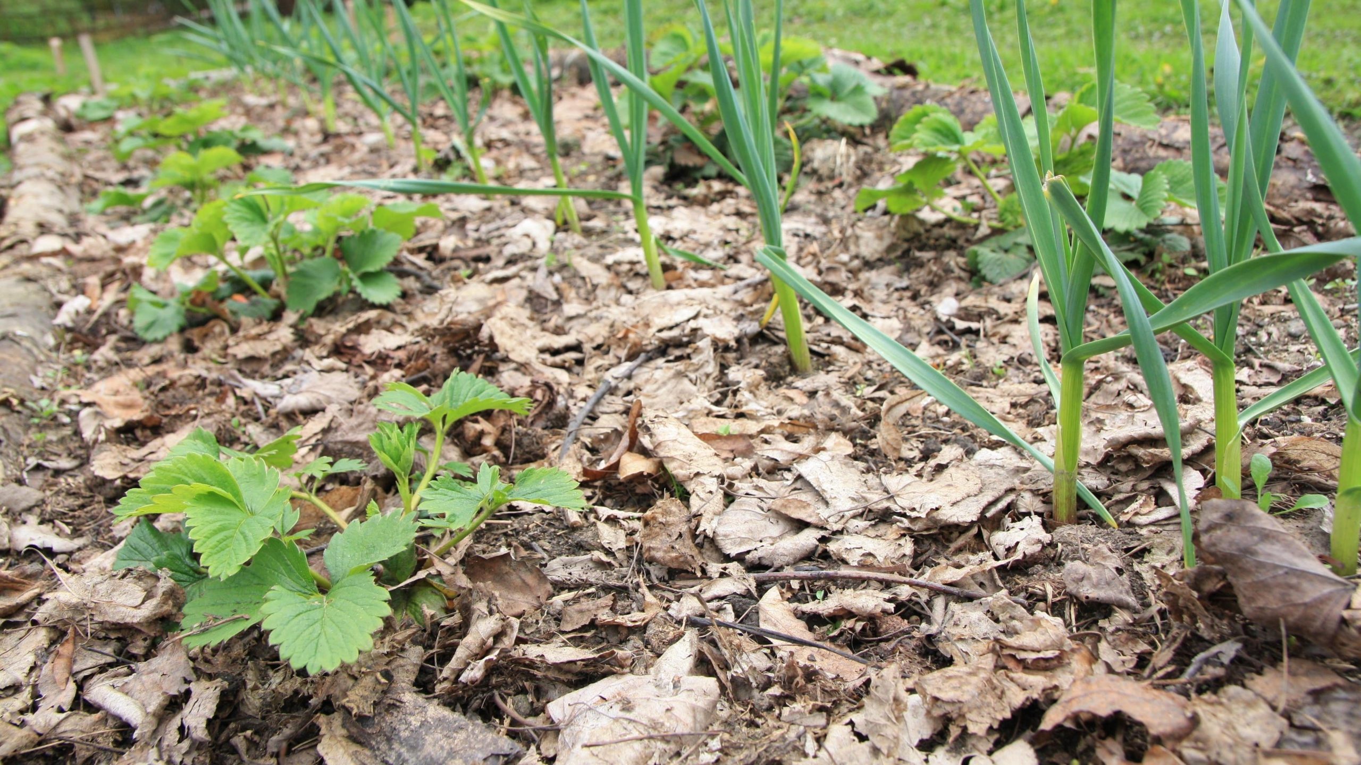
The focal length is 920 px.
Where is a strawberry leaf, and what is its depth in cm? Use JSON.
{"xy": [245, 592], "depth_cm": 34.4}
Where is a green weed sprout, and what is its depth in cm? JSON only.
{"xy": [264, 531], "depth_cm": 33.7}
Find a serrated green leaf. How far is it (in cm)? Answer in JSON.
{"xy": [450, 399], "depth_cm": 41.3}
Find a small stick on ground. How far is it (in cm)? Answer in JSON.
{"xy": [871, 579], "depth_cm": 37.2}
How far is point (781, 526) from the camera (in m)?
0.409
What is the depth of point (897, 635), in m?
0.351
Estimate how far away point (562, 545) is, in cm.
41.8
